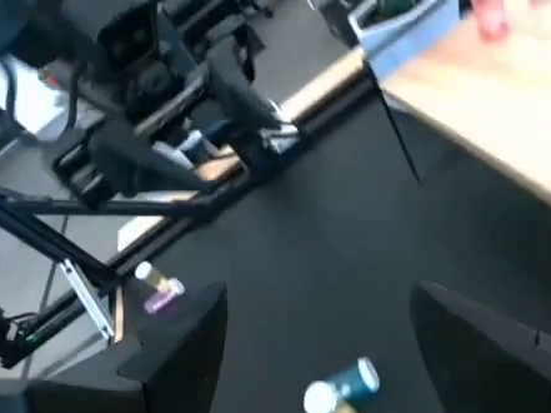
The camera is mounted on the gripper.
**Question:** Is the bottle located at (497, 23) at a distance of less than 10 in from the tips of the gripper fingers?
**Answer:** nope

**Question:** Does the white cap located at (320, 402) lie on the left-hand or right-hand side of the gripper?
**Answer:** right

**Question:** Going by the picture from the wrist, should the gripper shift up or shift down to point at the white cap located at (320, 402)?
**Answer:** down

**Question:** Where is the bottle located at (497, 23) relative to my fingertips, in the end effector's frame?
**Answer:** 7.2 in right / 4.0 in up / 11.9 in forward

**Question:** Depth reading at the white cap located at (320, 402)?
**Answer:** ~13.2 in

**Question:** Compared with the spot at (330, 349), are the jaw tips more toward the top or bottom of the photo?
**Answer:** top

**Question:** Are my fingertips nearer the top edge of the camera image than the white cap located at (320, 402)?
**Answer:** yep

